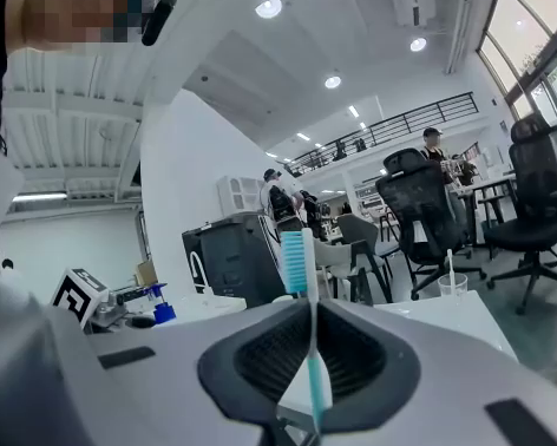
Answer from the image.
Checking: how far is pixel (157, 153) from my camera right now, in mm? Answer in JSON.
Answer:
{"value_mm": 1550}
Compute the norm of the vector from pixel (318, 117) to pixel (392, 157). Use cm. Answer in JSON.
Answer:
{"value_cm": 598.5}
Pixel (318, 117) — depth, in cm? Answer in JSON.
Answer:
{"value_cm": 584.2}
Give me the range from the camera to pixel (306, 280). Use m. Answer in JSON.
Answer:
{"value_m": 0.099}
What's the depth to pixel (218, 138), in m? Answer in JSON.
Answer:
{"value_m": 3.284}
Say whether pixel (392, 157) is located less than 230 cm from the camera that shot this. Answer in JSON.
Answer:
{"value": true}
